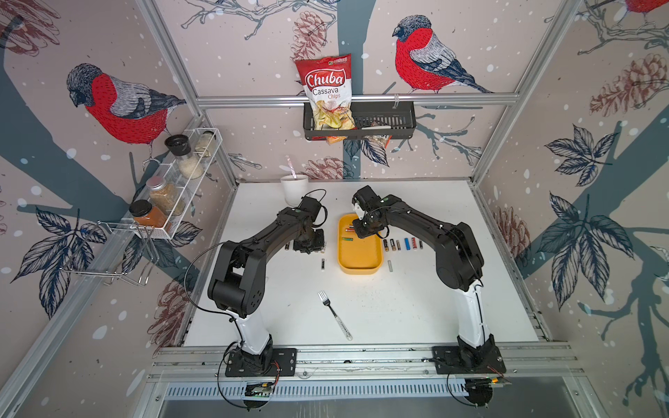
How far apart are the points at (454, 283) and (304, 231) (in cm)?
39.5
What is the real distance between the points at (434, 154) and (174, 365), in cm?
126.5
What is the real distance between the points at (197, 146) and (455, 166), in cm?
111.3
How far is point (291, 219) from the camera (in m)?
0.66
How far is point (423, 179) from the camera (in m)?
1.28
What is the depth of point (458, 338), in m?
0.68
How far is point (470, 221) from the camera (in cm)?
107.9
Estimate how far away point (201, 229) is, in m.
1.02
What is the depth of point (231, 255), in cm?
49.5
